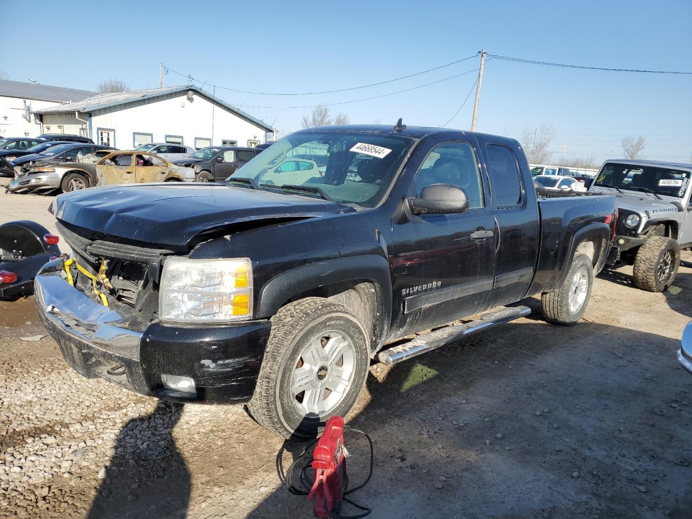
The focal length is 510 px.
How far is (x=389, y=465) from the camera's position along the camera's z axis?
290cm

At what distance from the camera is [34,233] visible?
509cm

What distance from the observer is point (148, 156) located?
14.5m

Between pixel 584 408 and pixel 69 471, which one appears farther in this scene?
pixel 584 408

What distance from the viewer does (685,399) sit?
13.2 feet

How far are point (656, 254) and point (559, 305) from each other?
295 cm

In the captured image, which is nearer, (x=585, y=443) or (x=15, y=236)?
(x=585, y=443)

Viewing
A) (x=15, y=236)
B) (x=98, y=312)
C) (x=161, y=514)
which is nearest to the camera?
(x=161, y=514)

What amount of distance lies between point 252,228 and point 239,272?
28cm

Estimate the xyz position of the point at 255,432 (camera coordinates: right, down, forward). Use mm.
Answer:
(-564, 1086, 3191)

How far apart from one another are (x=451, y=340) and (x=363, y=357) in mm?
975

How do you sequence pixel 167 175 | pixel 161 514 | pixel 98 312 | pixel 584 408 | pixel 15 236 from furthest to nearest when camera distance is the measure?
1. pixel 167 175
2. pixel 15 236
3. pixel 584 408
4. pixel 98 312
5. pixel 161 514

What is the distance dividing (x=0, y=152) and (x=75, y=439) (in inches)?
887

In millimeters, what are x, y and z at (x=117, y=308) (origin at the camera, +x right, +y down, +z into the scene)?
(-1309, 283, 2912)

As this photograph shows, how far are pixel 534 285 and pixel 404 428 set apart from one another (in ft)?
7.39

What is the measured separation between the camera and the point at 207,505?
2.50 metres

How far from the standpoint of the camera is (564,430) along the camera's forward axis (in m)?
3.46

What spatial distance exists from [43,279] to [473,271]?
10.1 feet

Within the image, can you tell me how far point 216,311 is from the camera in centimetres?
255

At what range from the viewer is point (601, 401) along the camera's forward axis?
3.92 meters

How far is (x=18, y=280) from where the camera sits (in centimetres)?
473

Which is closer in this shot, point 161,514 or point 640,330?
point 161,514

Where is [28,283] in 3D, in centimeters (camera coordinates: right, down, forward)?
(-298, 23, 478)
